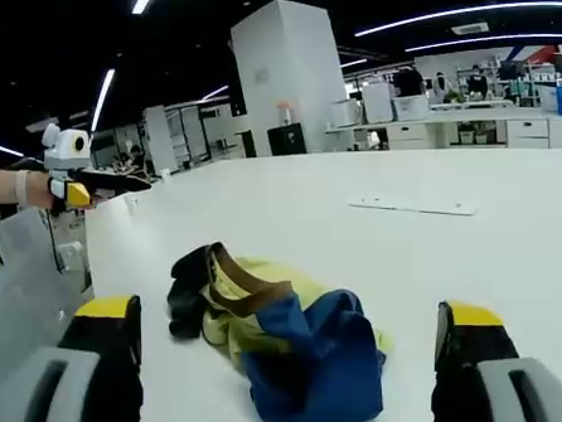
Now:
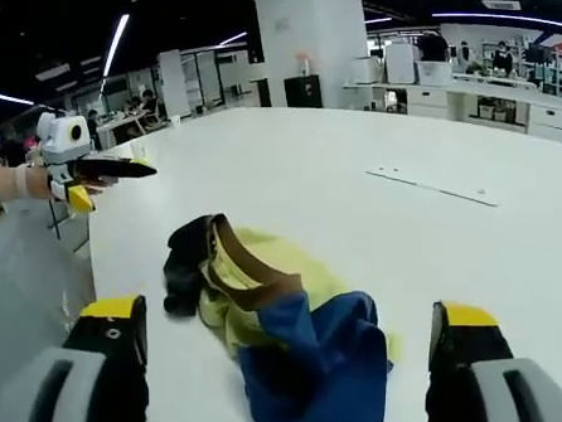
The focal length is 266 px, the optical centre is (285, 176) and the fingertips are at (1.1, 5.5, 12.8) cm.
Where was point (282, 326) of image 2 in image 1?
[277, 323]
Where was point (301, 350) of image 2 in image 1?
[296, 341]
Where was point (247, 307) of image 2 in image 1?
[244, 313]
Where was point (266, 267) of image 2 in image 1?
[261, 281]
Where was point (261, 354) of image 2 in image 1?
[262, 358]
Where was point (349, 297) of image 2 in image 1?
[335, 294]
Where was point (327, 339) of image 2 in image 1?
[318, 329]
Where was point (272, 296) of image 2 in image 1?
[265, 299]
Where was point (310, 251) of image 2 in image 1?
[301, 270]
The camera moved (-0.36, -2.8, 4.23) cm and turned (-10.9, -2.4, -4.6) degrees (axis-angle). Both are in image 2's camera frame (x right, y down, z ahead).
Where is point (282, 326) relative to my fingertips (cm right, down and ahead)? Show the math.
Match in image 1: (277, 323)
Lens distortion: noticeable, but triangulation still works here
Corrected for the turn = (277, 323) rotated by (10.9, 2.4, 4.6) degrees = (279, 262)
Parallax in y = 262 - 326 = -64 px
Pixels from centre = 262 - 176 = 86 px
Depth = (focal length * move down - pixels from centre * move ahead) / parallax = (266 * (-2.8) - 86 * 4.23) / (-64) = (-744.8 - 363.78) / (-64) = -1108.58 / (-64) = 17.3 cm
Right of the camera ~ -0.2 cm
Down from the camera ~ 11.0 cm
Offset = (right, down, depth) - fingertips = (-0.2, 11.0, 17.3) - (1.1, 5.5, 12.8) = (-1.3, 5.5, 4.5) cm
If I closed now, would that point be between the fingertips? no
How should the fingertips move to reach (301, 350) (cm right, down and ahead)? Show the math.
Match in image 1: (296, 341)
Lens distortion: too large to triangulate
Estimated depth ~ 15.3 cm
Right of the camera ~ 1.1 cm
Down from the camera ~ 11.8 cm
Offset = (right, down, depth) - fingertips = (1.1, 11.8, 15.3) - (1.1, 5.5, 12.8) = (0.0, 6.3, 2.5) cm
If I closed now, would that point be between the fingertips? no
